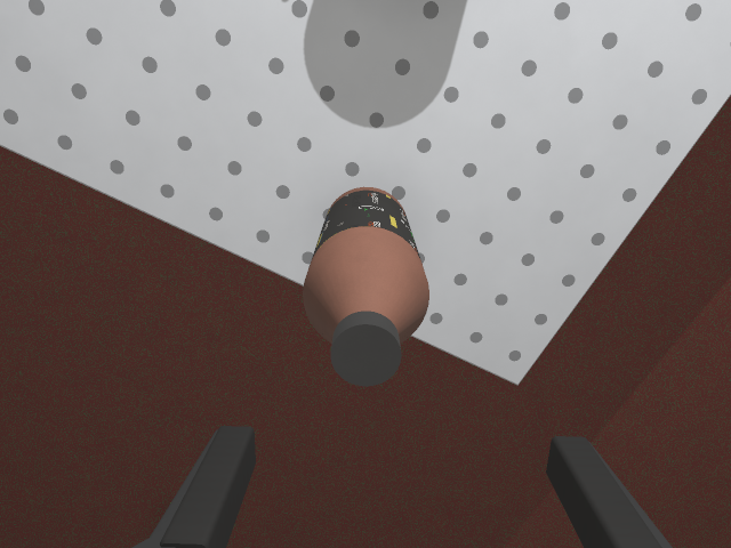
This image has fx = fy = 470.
Query: Please determine whether the bottle located at (366, 284) is closer to the camera than the spot at (592, 94). Answer yes or no.
Result: yes
Query: What depth does the camera see the spot at (501, 299) at in centimetres? No need to be exact. Digits only.
Result: 41
Query: Is the spot at (577, 13) at less than 18 centimeters from the camera? Answer yes or no.
Result: no
Query: I'd like the distance from the camera to the spot at (203, 331). Answer in centimetres. No need to be exact. Digits only.
Result: 128
Query: what's the real distance the bottle located at (366, 284) to the spot at (595, 380)
Answer in centimetres. No need to be exact. Digits only.
Result: 132
Query: quick q: the spot at (13, 481) under 200 centimeters from the cam? Answer yes or no.
Result: yes
